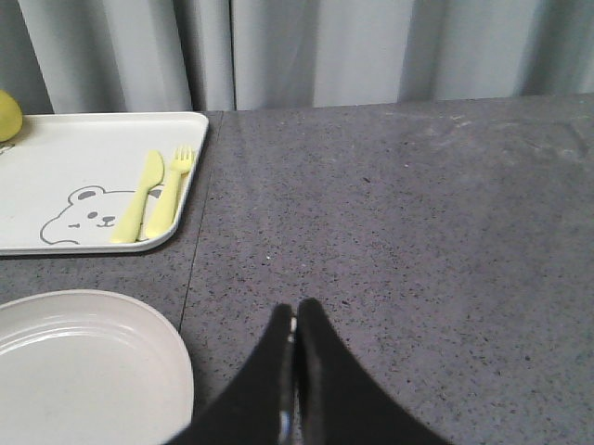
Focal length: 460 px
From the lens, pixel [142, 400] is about 11 inches away.
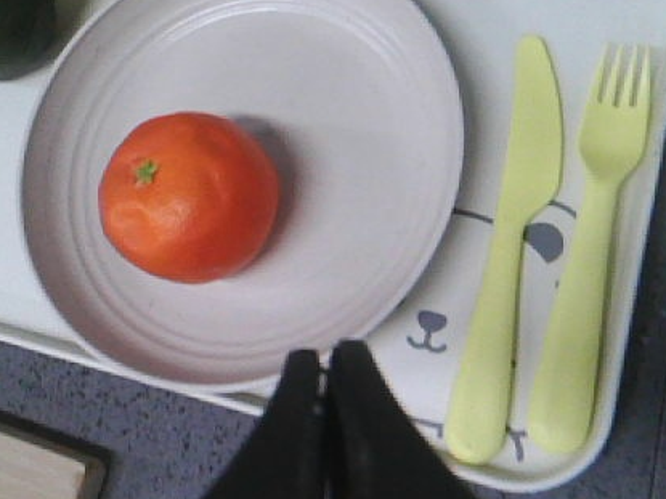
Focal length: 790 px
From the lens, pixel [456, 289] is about 13 inches away.
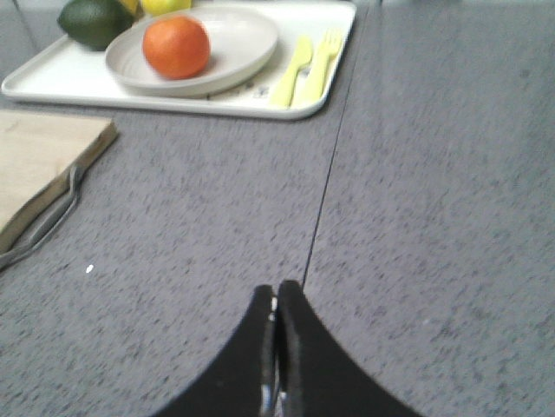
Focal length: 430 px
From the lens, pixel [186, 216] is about 13 inches away.
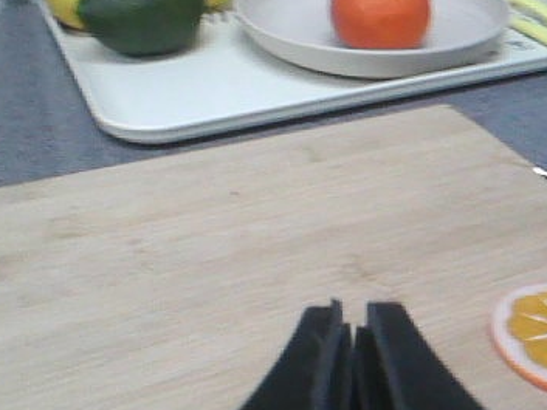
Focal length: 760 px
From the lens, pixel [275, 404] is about 4 inches away.
